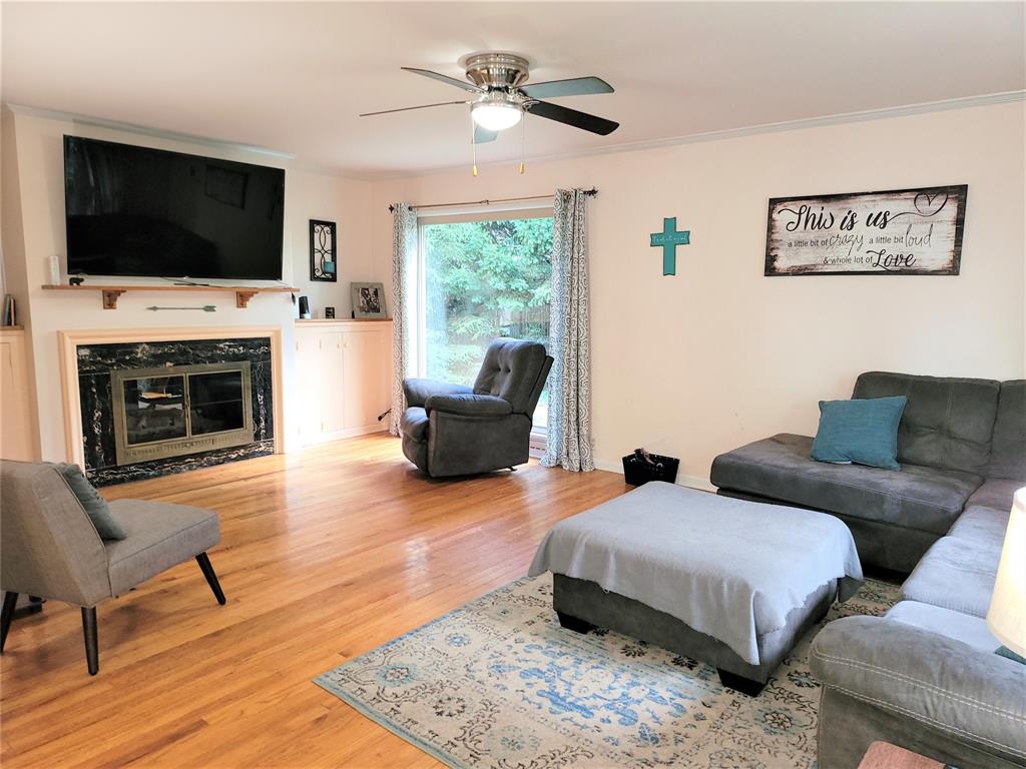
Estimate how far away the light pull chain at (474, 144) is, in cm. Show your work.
Edges: (473, 118), (475, 177)
Real size ≈ 27.5 cm
Apparent size = √((475 − 473)² + (177 − 118)²) = 59 px
Focal length ≈ 770 px
Distance = focal length × real size / apparent size = 770 × 27.5 / 59 = 358.9 cm
